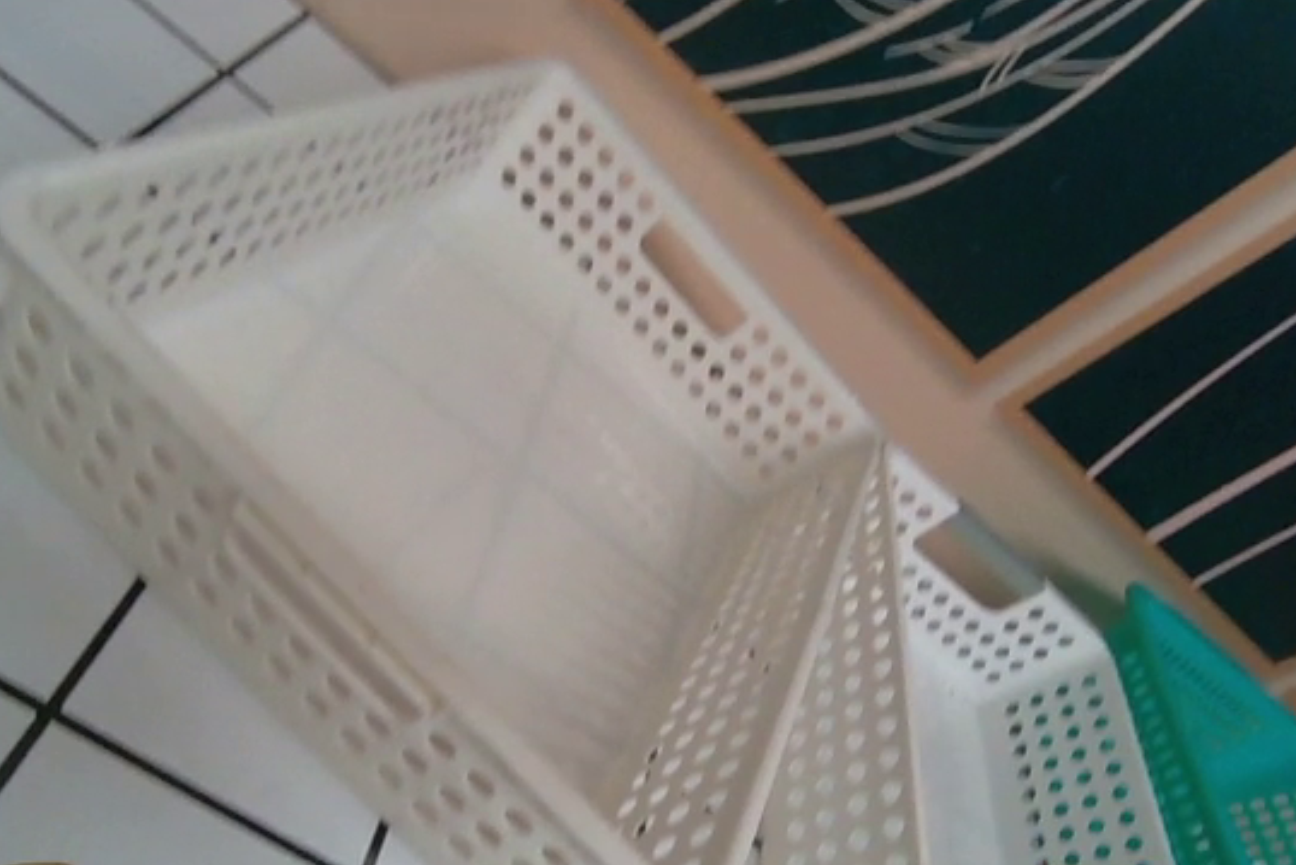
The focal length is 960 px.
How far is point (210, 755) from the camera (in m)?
0.27
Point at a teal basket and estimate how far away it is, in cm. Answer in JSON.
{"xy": [1229, 755], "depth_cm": 67.8}
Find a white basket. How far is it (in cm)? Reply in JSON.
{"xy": [372, 367], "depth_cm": 38.8}
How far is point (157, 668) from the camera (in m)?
0.27
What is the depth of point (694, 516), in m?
0.48
